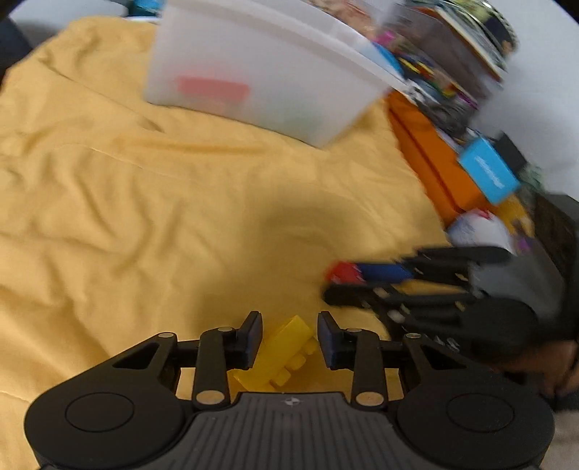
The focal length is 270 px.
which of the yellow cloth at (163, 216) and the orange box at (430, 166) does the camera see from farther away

The orange box.

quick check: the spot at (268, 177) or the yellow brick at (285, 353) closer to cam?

The yellow brick at (285, 353).

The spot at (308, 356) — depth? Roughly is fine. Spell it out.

Sixteen centimetres.

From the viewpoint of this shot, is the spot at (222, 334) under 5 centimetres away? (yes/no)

No.

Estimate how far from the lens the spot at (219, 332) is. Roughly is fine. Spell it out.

Ten centimetres.

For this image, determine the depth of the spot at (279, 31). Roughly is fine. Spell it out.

Sixteen centimetres.

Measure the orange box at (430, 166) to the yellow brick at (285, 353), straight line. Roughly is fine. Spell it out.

Forty centimetres.

